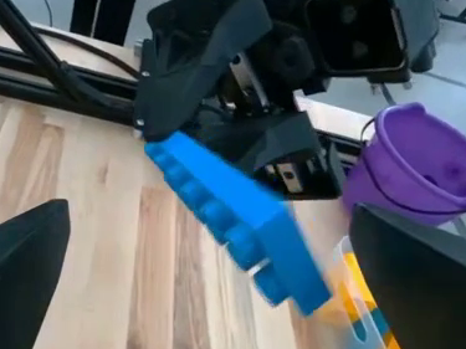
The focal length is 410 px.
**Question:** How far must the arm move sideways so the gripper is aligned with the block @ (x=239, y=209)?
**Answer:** 4 mm to the right

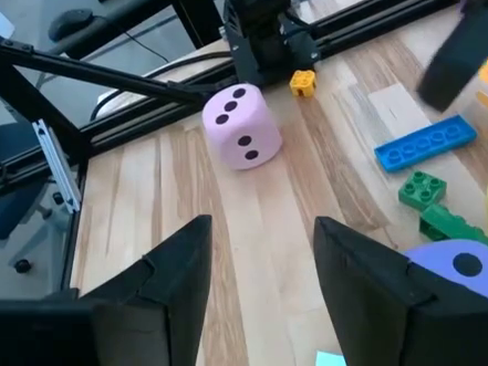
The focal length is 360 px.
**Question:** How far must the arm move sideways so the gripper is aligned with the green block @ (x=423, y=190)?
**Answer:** 174 mm to the right

